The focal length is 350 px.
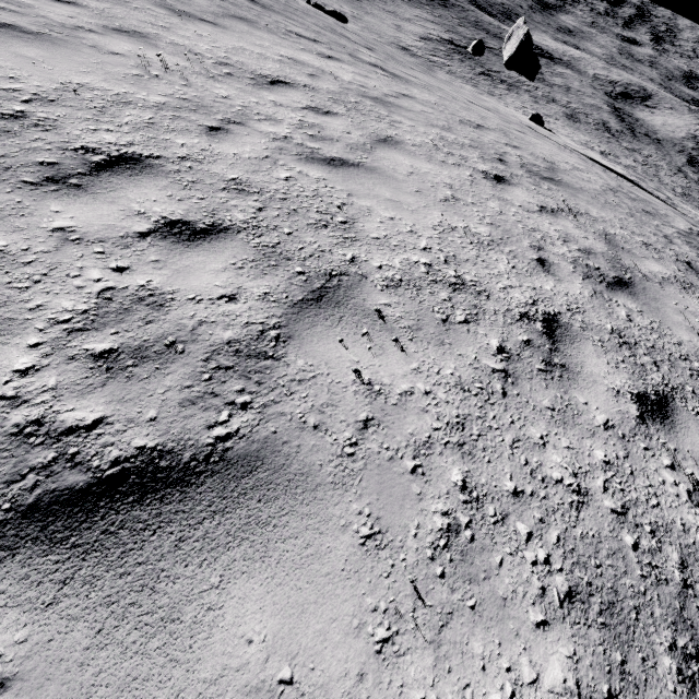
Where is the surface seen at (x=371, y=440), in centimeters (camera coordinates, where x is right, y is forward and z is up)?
(12, 193, -50)

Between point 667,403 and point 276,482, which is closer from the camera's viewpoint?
point 276,482

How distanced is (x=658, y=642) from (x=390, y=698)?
145 cm

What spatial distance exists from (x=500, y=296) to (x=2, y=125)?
4513 millimetres

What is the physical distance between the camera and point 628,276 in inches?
197

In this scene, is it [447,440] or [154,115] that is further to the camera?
[154,115]

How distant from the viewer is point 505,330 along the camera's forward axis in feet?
9.96

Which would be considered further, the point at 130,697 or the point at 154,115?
the point at 154,115

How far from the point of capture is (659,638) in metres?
1.74

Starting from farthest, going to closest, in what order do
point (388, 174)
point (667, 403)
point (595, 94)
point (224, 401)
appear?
point (595, 94), point (388, 174), point (667, 403), point (224, 401)

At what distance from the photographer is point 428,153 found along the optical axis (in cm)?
575

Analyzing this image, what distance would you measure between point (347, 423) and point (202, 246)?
68.1 inches

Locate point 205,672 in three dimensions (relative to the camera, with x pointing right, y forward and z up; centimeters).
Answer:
(-49, 119, -110)

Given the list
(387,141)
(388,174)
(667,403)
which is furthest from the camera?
(387,141)

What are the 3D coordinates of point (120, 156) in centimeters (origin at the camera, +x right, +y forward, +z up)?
(-198, 303, 167)

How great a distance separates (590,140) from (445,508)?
51174 mm

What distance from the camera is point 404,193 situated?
4273mm

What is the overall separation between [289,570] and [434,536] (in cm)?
71

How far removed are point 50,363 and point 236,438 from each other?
3.27 feet

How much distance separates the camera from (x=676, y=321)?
443cm

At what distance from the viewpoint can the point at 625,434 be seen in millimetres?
2660

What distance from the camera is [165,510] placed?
4.80 feet

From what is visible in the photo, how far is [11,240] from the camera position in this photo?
7.07 feet
